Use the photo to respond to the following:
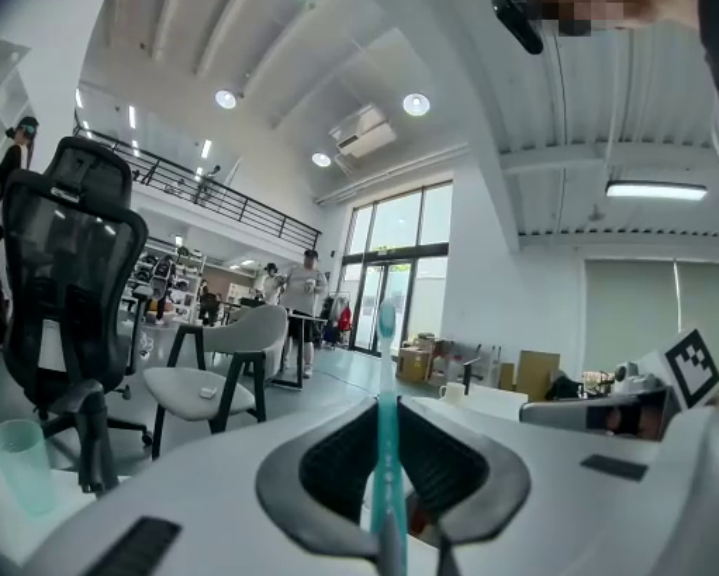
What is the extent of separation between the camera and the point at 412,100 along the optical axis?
3.15m

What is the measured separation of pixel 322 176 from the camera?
260.23 inches

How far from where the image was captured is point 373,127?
4199mm

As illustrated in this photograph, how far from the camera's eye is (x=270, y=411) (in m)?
1.46

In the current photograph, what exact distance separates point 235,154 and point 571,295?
25.727 feet

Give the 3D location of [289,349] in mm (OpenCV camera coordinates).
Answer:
(-855, 737, 2476)

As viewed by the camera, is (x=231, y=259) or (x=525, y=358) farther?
(x=231, y=259)

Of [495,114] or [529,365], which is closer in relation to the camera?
[495,114]

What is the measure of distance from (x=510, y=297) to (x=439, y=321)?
1.44 m

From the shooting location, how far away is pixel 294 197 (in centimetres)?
631.0

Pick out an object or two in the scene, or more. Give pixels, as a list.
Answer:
- teal toothbrush [389, 492]

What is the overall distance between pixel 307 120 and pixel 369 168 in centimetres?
211.2

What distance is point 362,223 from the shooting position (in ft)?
20.89

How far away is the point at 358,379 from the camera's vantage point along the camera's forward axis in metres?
2.78

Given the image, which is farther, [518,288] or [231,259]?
[231,259]

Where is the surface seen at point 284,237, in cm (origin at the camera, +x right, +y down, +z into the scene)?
(-221.6, -149.5, 616.2)

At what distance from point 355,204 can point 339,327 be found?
149.21 inches

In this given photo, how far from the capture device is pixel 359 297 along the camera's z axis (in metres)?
5.62
